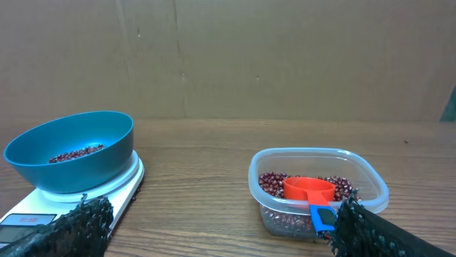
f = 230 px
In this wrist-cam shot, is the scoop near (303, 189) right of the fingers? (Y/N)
Y

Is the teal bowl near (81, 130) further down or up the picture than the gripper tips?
The teal bowl near (81, 130) is further up in the picture.

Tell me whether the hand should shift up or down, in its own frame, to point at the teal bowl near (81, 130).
You'd move down.

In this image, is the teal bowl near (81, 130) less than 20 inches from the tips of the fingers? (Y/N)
Y

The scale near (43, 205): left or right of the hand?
I'm going with left.

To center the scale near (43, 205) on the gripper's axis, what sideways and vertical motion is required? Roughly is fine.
The gripper should go 26 centimeters to the left and 16 centimeters down.

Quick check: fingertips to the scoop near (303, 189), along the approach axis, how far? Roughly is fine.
15 centimeters ahead.

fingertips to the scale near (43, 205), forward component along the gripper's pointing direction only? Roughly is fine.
18 centimeters from the fingertips.

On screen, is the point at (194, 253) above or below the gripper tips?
In the camera image, the point at (194, 253) is below the gripper tips.

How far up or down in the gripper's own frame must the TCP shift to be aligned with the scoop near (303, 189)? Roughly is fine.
The gripper's vertical error to the scoop near (303, 189), expressed in its own frame, is 11 centimeters down.

